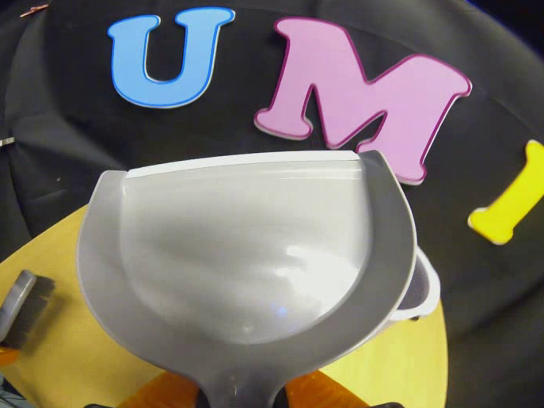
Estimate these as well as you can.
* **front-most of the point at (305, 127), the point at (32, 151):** point at (305, 127)
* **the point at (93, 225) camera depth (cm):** 13.5
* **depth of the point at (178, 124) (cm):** 55.8
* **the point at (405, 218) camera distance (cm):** 13.6
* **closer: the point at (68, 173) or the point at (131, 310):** point at (131, 310)
